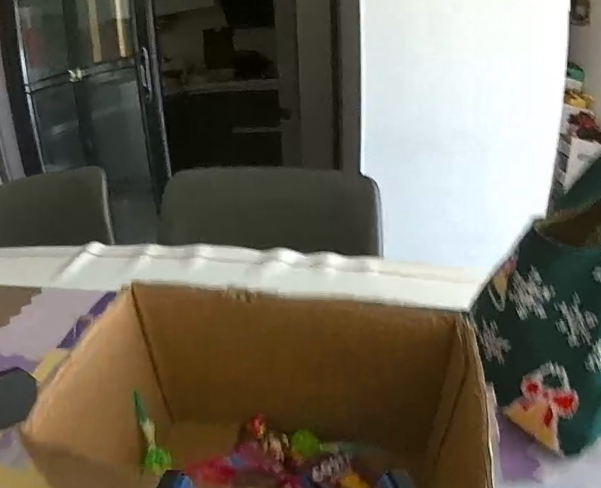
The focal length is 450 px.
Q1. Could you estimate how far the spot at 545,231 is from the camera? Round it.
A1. 30 cm

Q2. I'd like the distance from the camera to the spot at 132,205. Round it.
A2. 171 cm

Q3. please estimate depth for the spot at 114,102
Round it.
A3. 153 cm

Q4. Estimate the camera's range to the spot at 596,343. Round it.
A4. 27 cm

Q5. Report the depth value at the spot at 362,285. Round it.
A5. 58 cm

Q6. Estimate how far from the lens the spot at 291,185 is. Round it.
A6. 68 cm

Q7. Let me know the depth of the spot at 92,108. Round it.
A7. 156 cm

